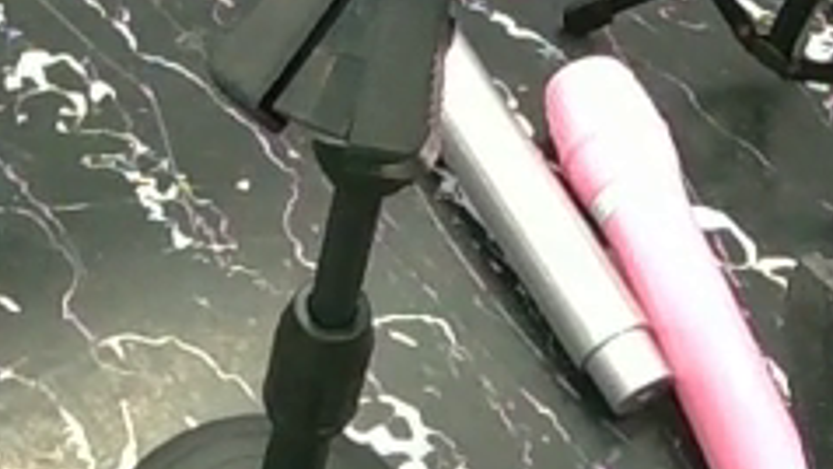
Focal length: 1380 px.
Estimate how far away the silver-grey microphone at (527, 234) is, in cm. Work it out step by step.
True size ≈ 3.4 cm
Endpoints: (500, 252), (577, 203)
Size in pixels = √((577 - 500)² + (252 - 203)²) = 91 px
Depth = focal length · true size / size in pixels = 1380 · 3.4 / 91 = 51.6 cm
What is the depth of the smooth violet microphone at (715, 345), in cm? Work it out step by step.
True size ≈ 3.2 cm
Endpoints: (673, 366), (752, 327)
Size in pixels = √((752 - 673)² + (366 - 327)²) = 88 px
Depth = focal length · true size / size in pixels = 1380 · 3.2 / 88 = 50.2 cm
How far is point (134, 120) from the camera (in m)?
0.55
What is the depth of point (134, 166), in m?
0.53
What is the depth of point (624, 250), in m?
0.52
